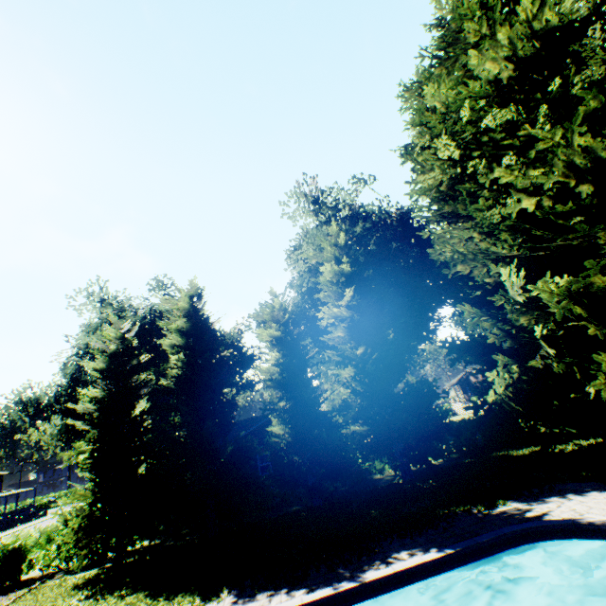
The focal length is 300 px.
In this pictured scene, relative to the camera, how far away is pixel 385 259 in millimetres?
31672

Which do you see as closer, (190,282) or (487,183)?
(487,183)

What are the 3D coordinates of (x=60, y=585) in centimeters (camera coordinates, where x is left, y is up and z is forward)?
(1055, -1227, 1316)

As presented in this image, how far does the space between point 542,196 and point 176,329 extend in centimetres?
1841

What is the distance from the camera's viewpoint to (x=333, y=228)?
22.0 meters

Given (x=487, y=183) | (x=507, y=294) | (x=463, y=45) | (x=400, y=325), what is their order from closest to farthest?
(x=507, y=294) < (x=487, y=183) < (x=463, y=45) < (x=400, y=325)

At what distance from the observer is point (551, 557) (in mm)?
8258

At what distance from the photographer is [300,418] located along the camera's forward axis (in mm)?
16281

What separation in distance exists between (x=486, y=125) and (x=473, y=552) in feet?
55.3

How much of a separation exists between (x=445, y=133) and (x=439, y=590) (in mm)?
20972

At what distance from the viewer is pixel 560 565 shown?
816cm

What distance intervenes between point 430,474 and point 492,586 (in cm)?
886

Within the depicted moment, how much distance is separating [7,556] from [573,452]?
28.2m

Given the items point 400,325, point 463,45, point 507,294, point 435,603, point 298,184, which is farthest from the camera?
point 298,184

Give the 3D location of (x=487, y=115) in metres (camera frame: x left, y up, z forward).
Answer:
(-8.61, 8.79, 14.16)

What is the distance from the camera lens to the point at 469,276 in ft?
50.0

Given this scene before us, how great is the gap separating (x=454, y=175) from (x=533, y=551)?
49.3 ft

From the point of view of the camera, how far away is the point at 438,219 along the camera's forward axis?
1781 cm

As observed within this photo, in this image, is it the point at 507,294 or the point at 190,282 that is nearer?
the point at 507,294

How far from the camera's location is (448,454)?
19.6 m

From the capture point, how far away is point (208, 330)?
701 inches

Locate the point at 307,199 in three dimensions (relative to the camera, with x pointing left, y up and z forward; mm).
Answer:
(-401, 9752, 28500)
